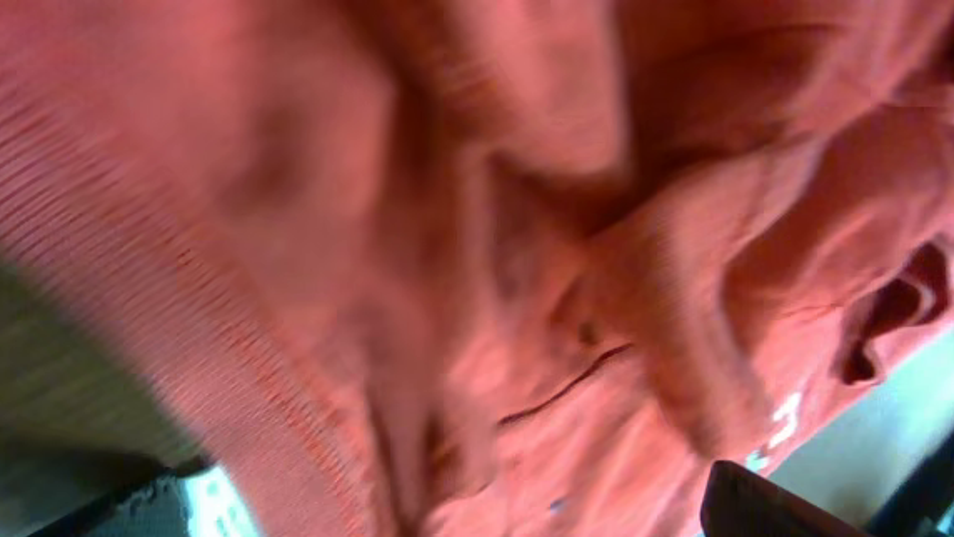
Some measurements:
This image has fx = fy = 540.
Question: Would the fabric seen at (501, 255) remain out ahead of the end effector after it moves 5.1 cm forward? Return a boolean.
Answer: False

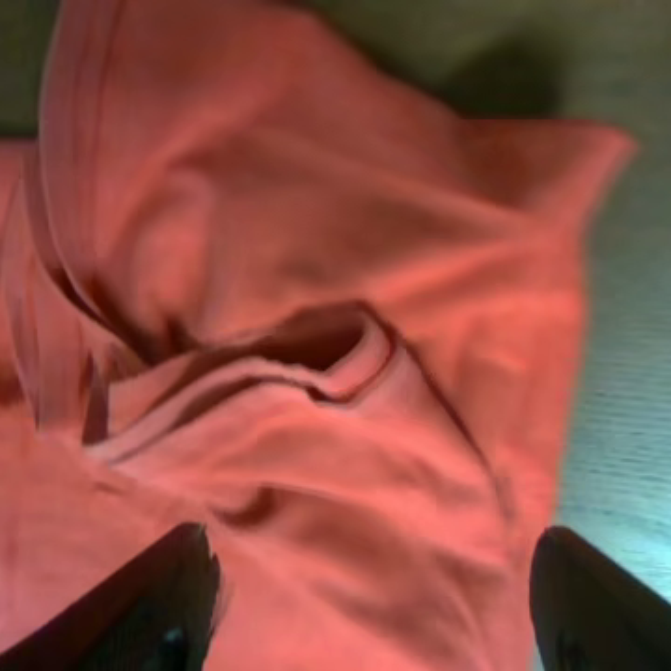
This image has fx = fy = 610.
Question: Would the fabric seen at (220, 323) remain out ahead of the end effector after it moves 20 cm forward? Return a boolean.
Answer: False

